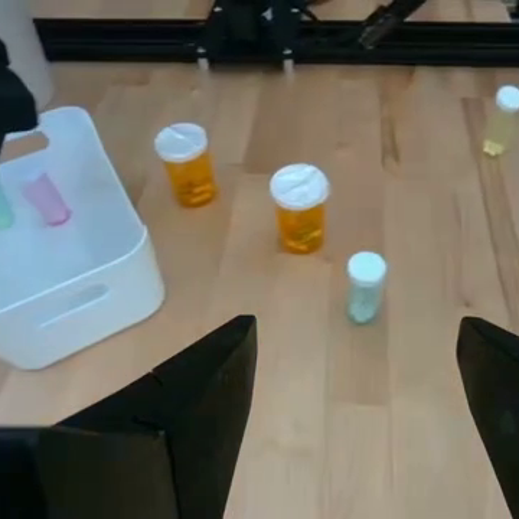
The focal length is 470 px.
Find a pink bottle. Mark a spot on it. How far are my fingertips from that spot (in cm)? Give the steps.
Where the fingertips would meet: at (357, 345), depth: about 11.0 cm
Pink bottle: at (46, 201), depth: about 40.7 cm
Forward = object depth - fingertip depth = 40.7 - 11.0 = 29.7 cm
Right of the fingertips: about -24.5 cm
Down from the fingertips: about -7.4 cm
Total distance = sqrt(forward^2 + right^2 + down^2) = sqrt(29.7^2 + (-24.5)^2 + (-7.4)^2) = 39.2 cm
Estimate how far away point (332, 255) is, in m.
0.407
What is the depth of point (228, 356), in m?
0.085
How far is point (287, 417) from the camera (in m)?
0.323
